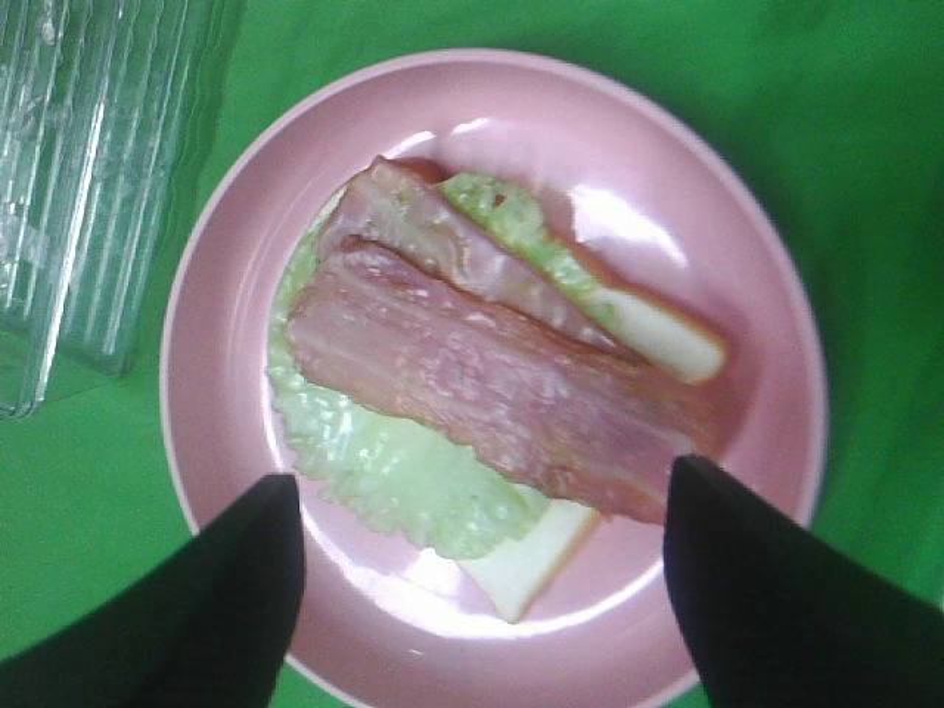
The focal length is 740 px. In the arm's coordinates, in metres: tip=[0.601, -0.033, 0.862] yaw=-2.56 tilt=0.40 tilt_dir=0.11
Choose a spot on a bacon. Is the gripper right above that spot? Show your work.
Bacon: at (581, 424)
Going straight down, the gripper lands at: (581, 385)
Offset right in the image: about 0.001 m
Offset up in the image: about -0.011 m
Image right, in the arm's axes = (cos(yaw), sin(yaw)) = (cos(-2.56), sin(-2.56)) = (-0.836, -0.549)
Image up, in the arm's axes = (-sin(yaw), cos(yaw)) = (0.549, -0.836)
Move = offset right * image right + offset up * image up = 0.001 * (-0.836, -0.549) + (-0.011) * (0.549, -0.836) = (-0.007, 0.009) m
Goal = tip + move = (0.601, -0.033) + (-0.007, 0.009) = (0.594, -0.024) m
Distance to move = sqrt((-0.007)^2 + 0.009^2) = 0.011 m
Lined up (within 0.02 m)? 0.011 < 0.02, so yes
